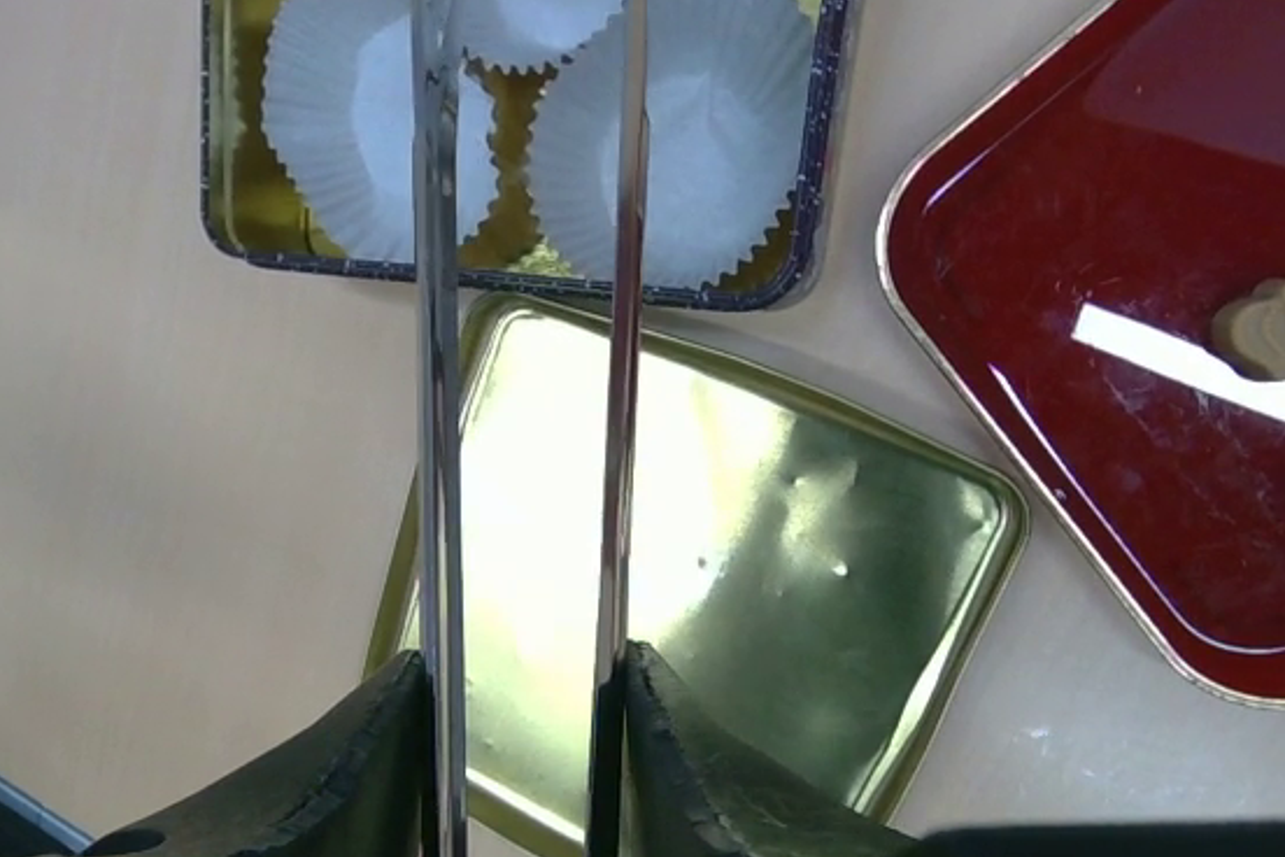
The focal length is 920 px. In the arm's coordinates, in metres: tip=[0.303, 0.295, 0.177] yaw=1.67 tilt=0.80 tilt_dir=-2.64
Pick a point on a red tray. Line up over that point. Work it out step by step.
Red tray: at (1069, 241)
Going straight down, the gripper lands at: (720, 541)
Gap right in the image ≈ 0.090 m
Gap up in the image ≈ 0.082 m
Image right, in the arm's axes = (cos(yaw), sin(yaw)) = (cos(1.67), sin(1.67)) = (-0.099, 0.995)
Image up, in the arm's axes = (-sin(yaw), cos(yaw)) = (-0.995, -0.099)
Move = gap right × image right + gap up × image up = 0.090 × (-0.099, 0.995) + 0.082 × (-0.995, -0.099) = (-0.091, 0.081) m
Goal = tip + move = (0.303, 0.295) + (-0.091, 0.081) = (0.212, 0.376) m
Length of the move = √((-0.091)² + 0.081²) = 0.122 m
Lined up before moving (within 0.02 m)? 0.122 ≥ 0.02, so no
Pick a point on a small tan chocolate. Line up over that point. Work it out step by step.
Small tan chocolate: at (1255, 331)
Going straight down, the gripper lands at: (720, 541)
Gap right in the image ≈ 0.128 m
Gap up in the image ≈ 0.057 m
Image right, in the arm's axes = (cos(yaw), sin(yaw)) = (cos(1.67), sin(1.67)) = (-0.099, 0.995)
Image up, in the arm's axes = (-sin(yaw), cos(yaw)) = (-0.995, -0.099)
Move = gap right × image right + gap up × image up = 0.128 × (-0.099, 0.995) + 0.057 × (-0.995, -0.099) = (-0.069, 0.122) m
Goal = tip + move = (0.303, 0.295) + (-0.069, 0.122) = (0.234, 0.417) m
Length of the move = √((-0.069)² + 0.122²) = 0.140 m
Lined up before moving (within 0.02 m)? 0.140 ≥ 0.02, so no
